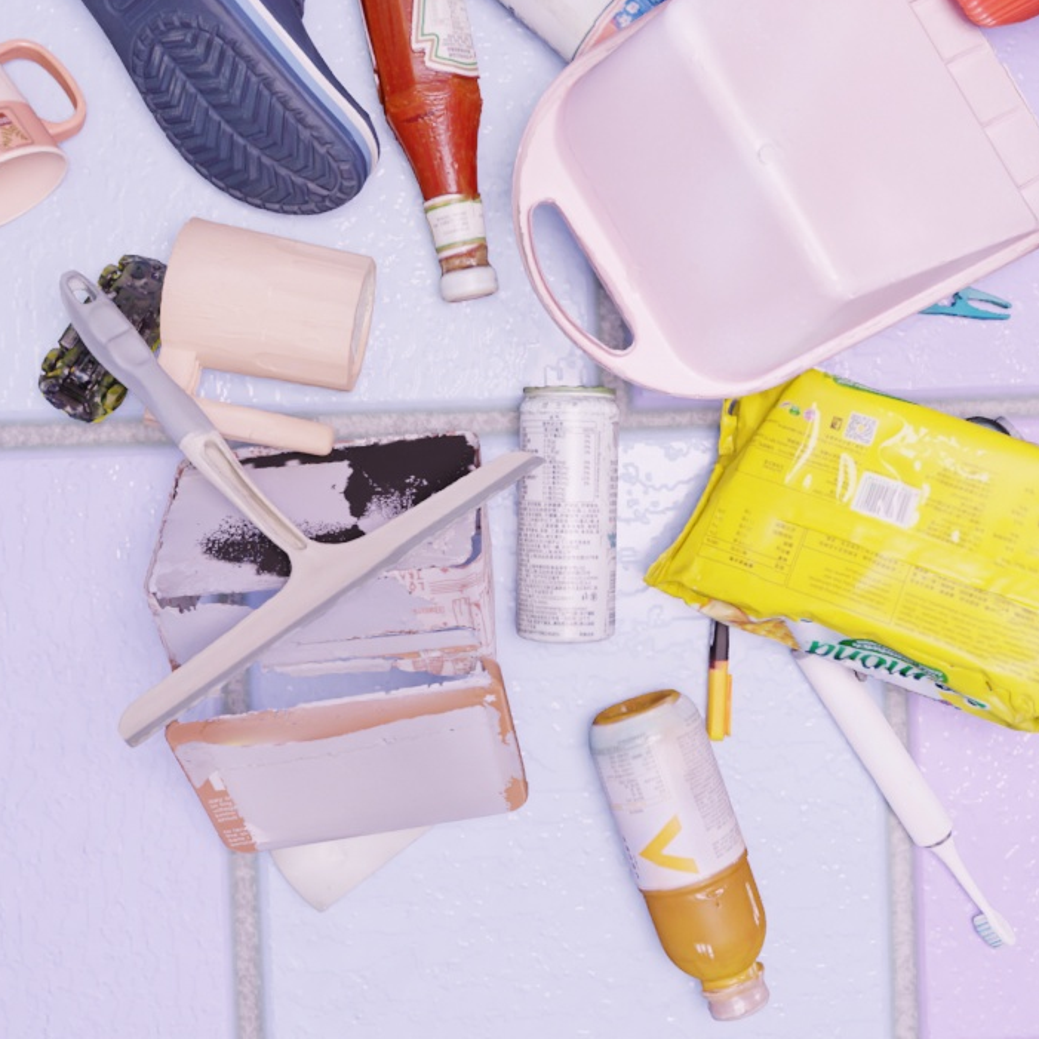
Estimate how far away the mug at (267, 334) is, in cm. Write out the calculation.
Edge pixels: (159, 315), (364, 361)
Physical size ≈ 11.8 cm
Size in pixels = √((364 - 159)² + (361 - 315)²) = 210 px
Focal length ≈ 1360 px
Depth = focal length × physical size / size in pixels = 1360 × 11.8 / 210 = 76.4 cm
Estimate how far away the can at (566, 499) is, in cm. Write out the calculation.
Edge pixels: (569, 386), (564, 642)
Physical size ≈ 14.8 cm
Size in pixels = √((569 - 564)² + (642 - 386)²) = 256 px
Depth = focal length × physical size / size in pixels = 1360 × 14.8 / 256 = 78.6 cm
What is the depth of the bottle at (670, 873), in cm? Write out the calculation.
Edge pixels: (630, 697), (741, 1018)
Physical size ≈ 19.7 cm
Size in pixels = √((741 - 630)² + (1018 - 697)²) = 340 px
Depth = focal length × physical size / size in pixels = 1360 × 19.7 / 340 = 78.8 cm
